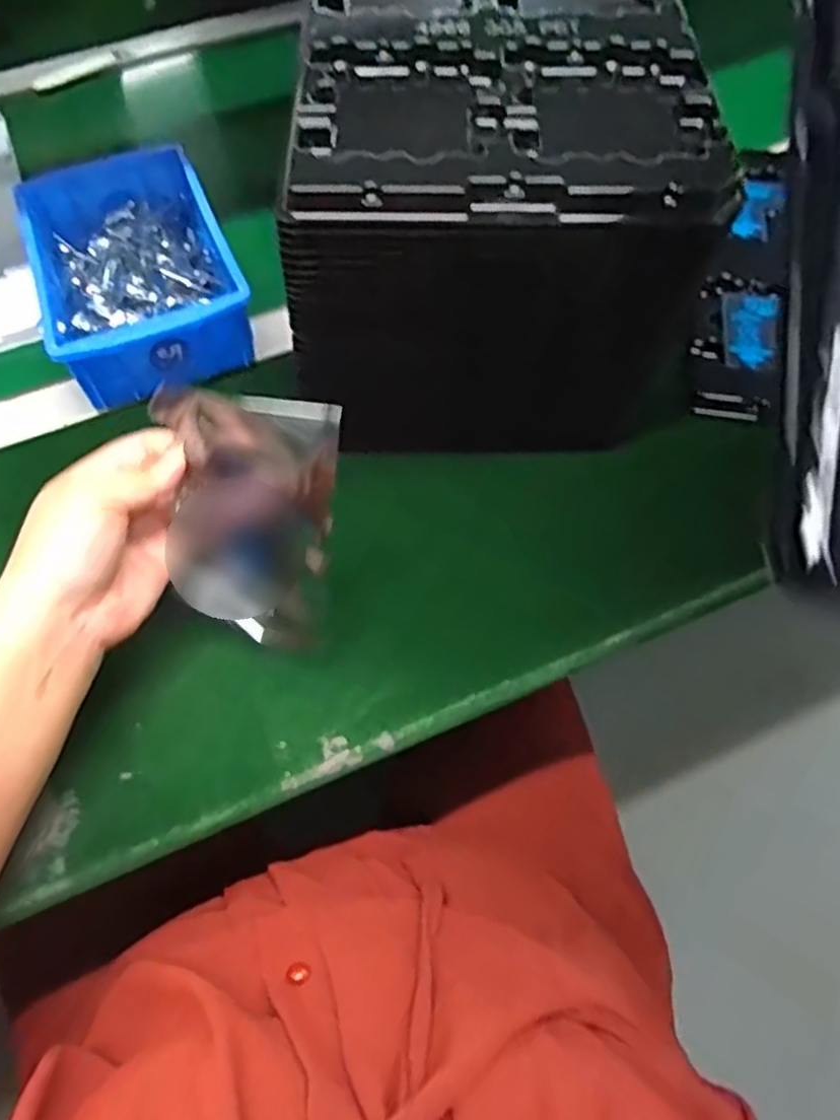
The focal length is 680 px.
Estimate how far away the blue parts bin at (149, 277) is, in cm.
49.9
